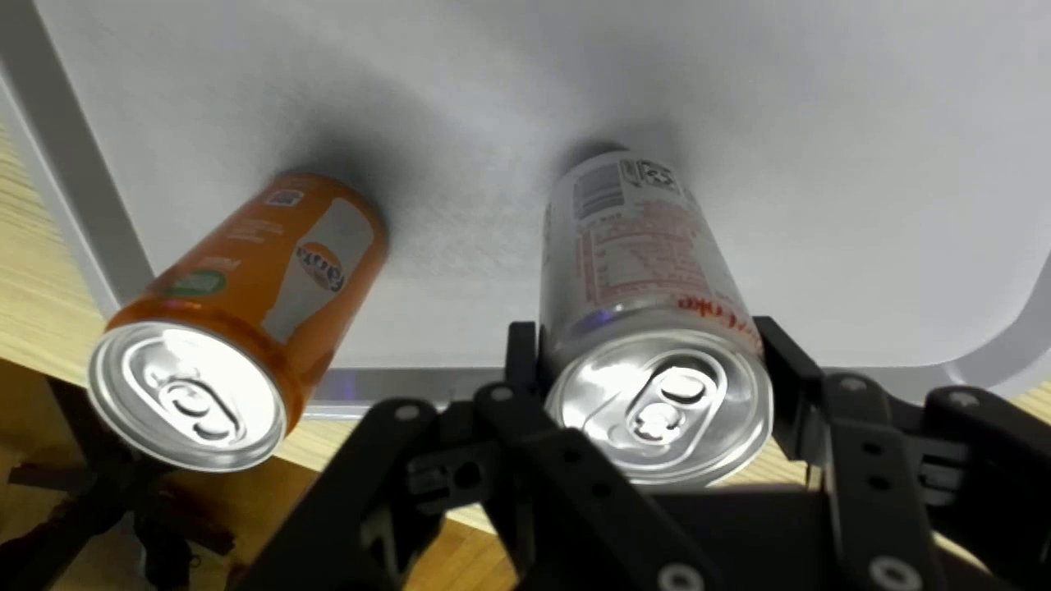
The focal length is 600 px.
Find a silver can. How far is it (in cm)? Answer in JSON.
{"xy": [651, 343], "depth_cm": 13.3}
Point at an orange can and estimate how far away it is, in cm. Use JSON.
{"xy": [213, 354], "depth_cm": 15.5}
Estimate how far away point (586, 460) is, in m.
0.10
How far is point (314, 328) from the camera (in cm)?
18.2
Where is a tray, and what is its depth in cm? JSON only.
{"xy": [844, 117], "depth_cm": 21.3}
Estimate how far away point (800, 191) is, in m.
0.23
